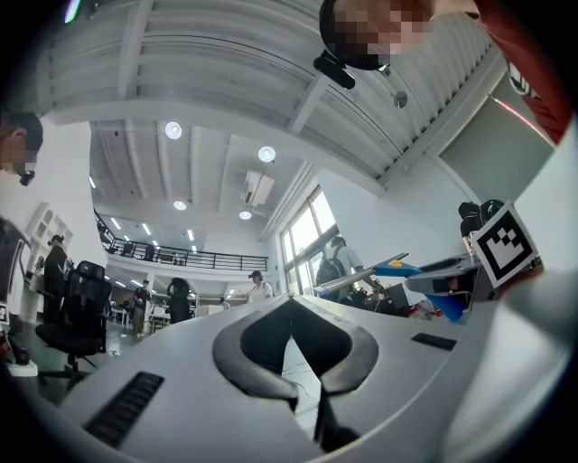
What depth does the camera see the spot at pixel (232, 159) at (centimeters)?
About 487.0 cm
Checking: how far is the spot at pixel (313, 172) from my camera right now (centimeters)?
About 451.9 cm
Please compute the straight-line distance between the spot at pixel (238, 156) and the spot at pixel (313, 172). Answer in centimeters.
About 296.3 cm
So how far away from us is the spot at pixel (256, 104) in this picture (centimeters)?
About 118.2 cm
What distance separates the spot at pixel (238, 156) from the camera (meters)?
About 4.837 m
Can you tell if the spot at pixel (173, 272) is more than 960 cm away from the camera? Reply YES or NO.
NO
